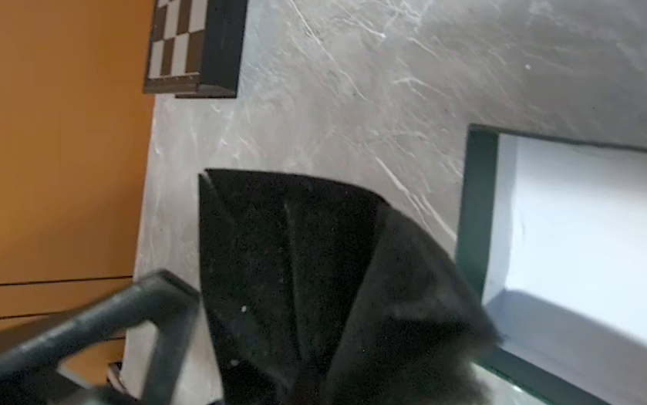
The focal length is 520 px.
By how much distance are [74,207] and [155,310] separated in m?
0.58

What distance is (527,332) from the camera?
21.9 cm

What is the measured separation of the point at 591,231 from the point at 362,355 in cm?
14.5

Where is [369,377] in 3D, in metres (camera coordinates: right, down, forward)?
(0.007, 0.024, 0.084)

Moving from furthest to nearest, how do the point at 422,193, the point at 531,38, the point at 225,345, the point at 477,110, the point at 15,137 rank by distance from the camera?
the point at 15,137
the point at 422,193
the point at 477,110
the point at 531,38
the point at 225,345

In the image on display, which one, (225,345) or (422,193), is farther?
(422,193)

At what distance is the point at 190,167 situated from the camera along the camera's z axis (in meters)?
0.53

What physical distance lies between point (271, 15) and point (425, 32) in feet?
0.60

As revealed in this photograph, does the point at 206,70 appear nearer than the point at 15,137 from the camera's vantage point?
Yes

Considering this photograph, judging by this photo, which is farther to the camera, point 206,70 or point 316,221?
point 206,70

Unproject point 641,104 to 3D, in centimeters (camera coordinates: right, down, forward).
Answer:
(11.3, -3.3, 17.8)

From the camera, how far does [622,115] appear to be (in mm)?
183

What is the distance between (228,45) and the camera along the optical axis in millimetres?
437

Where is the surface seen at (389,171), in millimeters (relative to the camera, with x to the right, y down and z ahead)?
(37, -17, 286)

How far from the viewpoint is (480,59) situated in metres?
0.23

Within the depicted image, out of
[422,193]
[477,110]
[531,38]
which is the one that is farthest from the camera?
[422,193]

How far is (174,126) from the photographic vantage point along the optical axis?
0.58 meters

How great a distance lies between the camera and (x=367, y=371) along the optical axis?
0.09 m

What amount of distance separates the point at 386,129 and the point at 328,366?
0.683 feet

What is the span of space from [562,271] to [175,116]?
466mm

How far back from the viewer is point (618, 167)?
0.18 m

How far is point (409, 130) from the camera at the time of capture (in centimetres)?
27.3
